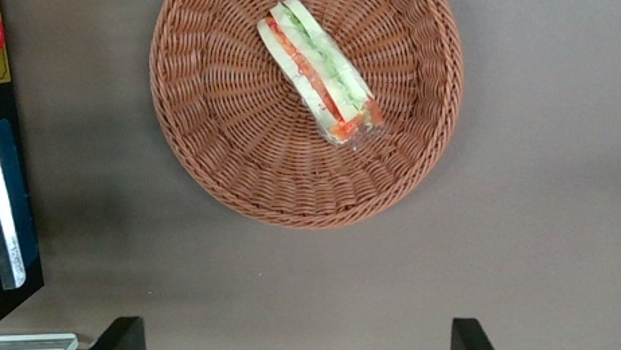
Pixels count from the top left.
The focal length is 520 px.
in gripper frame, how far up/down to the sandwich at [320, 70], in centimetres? up by 7.9 centimetres
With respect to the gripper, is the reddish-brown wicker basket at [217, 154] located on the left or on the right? left
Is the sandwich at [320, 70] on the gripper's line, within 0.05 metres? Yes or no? no
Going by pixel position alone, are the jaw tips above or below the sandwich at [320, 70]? below
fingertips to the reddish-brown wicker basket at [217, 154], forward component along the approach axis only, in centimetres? about 38.0 centimetres
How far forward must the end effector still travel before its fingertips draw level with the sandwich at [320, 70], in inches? about 11.7 inches
